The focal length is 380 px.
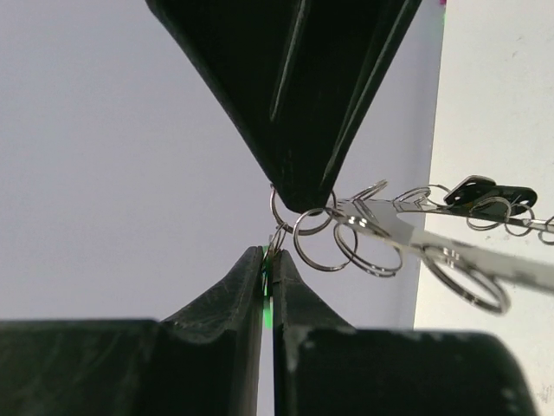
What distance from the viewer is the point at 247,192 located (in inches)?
23.27

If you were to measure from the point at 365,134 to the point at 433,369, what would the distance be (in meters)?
0.616

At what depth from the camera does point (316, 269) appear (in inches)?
24.26

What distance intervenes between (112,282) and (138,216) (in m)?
0.106

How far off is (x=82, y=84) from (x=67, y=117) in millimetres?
53

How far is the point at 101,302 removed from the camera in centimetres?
56.3

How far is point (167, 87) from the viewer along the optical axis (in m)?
0.567

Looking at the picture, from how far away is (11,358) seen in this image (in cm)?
3.2

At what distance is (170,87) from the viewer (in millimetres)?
568

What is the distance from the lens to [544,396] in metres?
0.332

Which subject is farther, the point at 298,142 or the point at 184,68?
the point at 184,68

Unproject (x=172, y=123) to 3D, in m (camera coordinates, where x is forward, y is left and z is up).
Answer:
(0.571, 0.157, 0.128)

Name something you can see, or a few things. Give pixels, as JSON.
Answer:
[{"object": "keyring", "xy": [495, 293]}, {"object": "black key", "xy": [490, 193]}]

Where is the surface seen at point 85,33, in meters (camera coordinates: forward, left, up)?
(0.547, 0.278, 0.253)

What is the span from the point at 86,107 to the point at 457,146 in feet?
1.747

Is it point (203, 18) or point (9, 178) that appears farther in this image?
point (9, 178)

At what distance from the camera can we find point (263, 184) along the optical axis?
59.4cm
